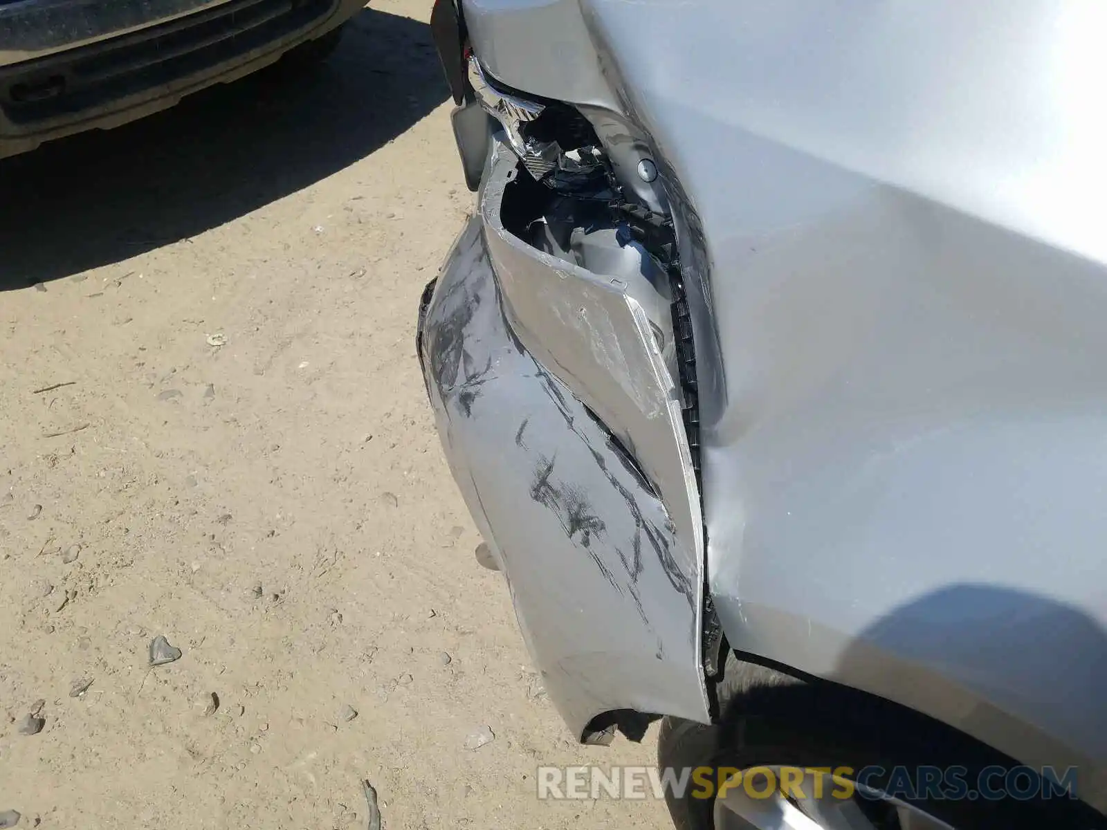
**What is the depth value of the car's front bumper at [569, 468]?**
The car's front bumper at [569, 468] has a depth from the camera of 1.526 m.

